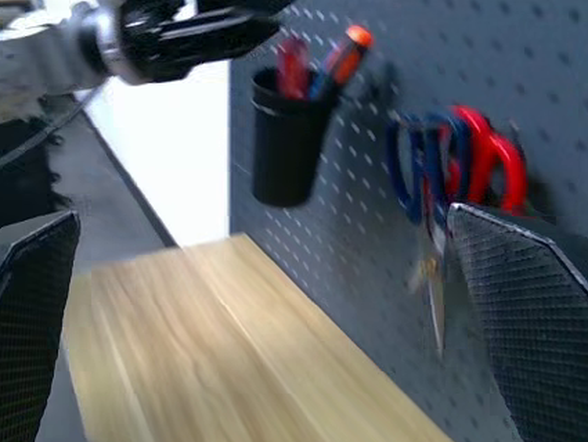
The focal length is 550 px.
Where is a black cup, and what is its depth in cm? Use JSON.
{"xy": [289, 125], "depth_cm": 45.7}
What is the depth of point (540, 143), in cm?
33.8
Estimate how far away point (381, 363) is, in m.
0.565
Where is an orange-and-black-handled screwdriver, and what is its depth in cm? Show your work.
Pixel: (342, 63)
Opposite edges: (318, 98), (364, 29)
Size in pixels = sqrt((364 - 318)^2 + (98 - 29)^2) = 83 px
Physical size ≈ 6.4 cm
Distance = focal length * physical size / size in pixels = 550 * 6.4 / 83 = 42.4 cm
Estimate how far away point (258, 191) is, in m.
0.536
